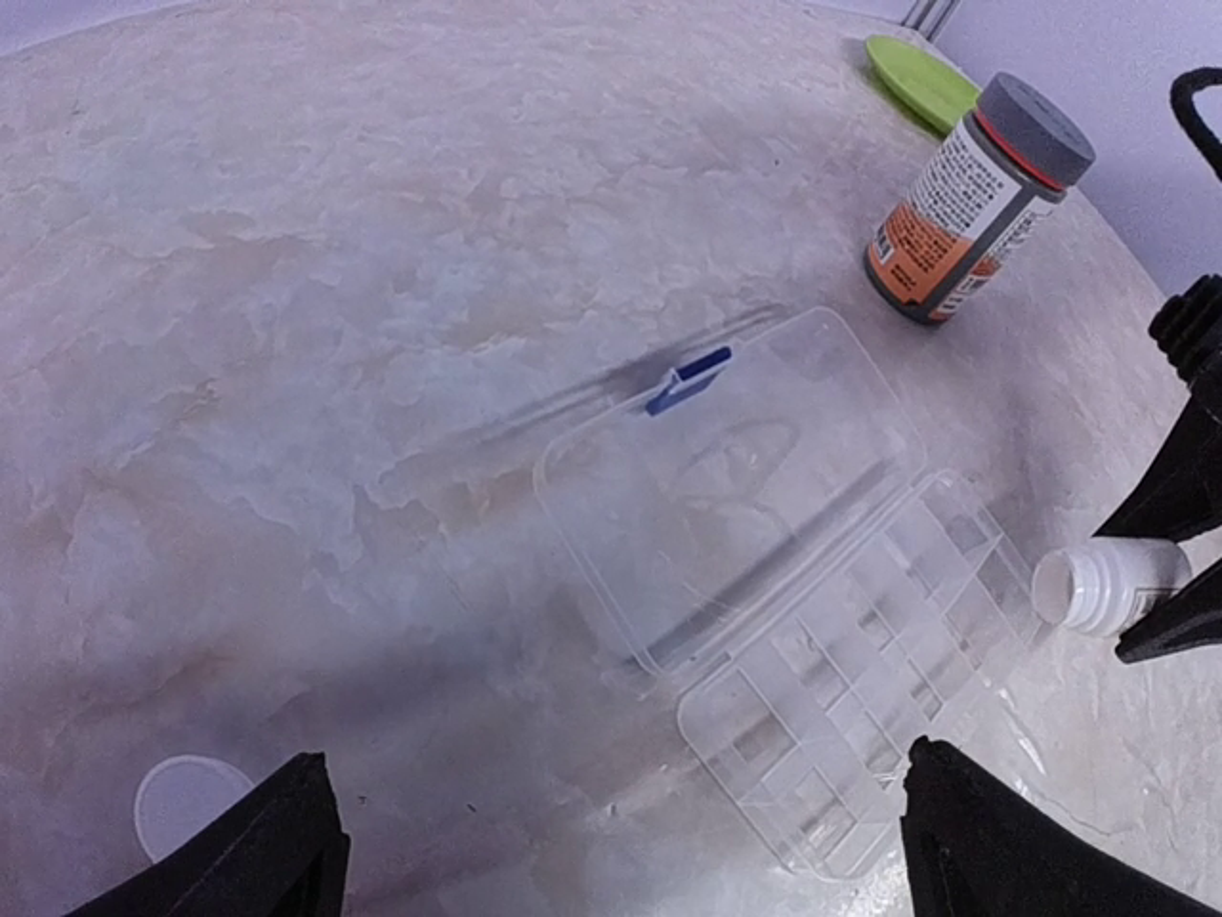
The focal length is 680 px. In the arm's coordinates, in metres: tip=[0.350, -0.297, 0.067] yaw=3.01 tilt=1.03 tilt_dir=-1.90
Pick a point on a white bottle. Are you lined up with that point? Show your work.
White bottle: at (1093, 587)
Going straight down, the gripper lands at: (544, 804)
Error right in the picture ≈ 0.152 m
Error up in the picture ≈ 0.043 m
Picture right, in the arm's axes = (cos(yaw), sin(yaw)) = (cos(3.01), sin(3.01)) = (-0.991, 0.131)
Picture up, in the arm's axes = (-sin(yaw), cos(yaw)) = (-0.131, -0.991)
Move = error right * picture right + error up * picture up = 0.152 * (-0.991, 0.131) + 0.043 * (-0.131, -0.991) = (-0.156, -0.023) m
Goal = tip + move = (0.350, -0.297) + (-0.156, -0.023) = (0.194, -0.320) m
Length of the move = sqrt((-0.156)^2 + (-0.023)^2) = 0.158 m
Lined up (within 0.02 m)? 0.158 >= 0.02, so no
